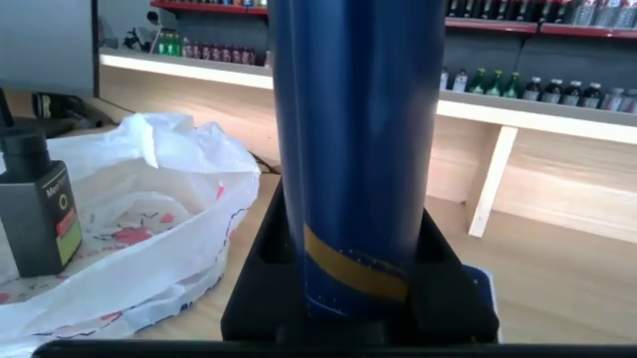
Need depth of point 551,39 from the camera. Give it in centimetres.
165.7 centimetres

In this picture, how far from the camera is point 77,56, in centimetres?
53.4 centimetres

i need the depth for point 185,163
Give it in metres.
0.353 metres

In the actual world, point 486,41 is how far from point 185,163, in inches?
77.3 inches

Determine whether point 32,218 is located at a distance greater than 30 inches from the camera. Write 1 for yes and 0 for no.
0

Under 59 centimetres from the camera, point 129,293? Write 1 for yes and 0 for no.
1

